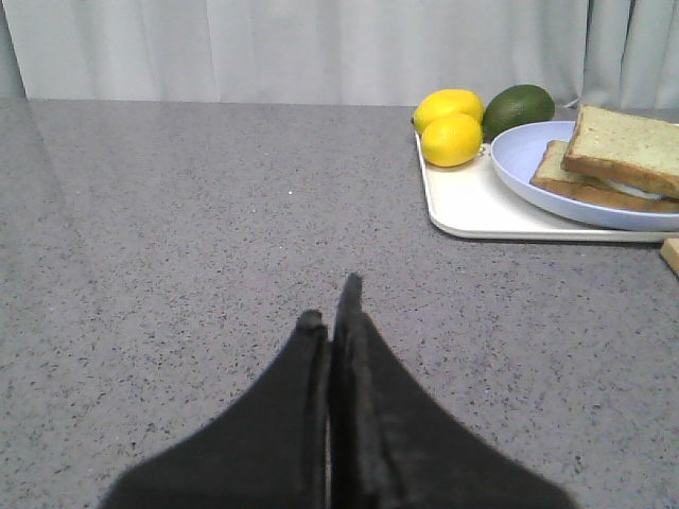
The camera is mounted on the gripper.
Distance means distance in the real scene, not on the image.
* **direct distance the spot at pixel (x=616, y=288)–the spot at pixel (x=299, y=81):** 52.0 cm.
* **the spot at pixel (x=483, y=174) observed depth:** 57.0 cm.
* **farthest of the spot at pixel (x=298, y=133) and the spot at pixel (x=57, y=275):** The spot at pixel (x=298, y=133).
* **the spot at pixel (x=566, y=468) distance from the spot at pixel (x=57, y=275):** 38.6 cm.
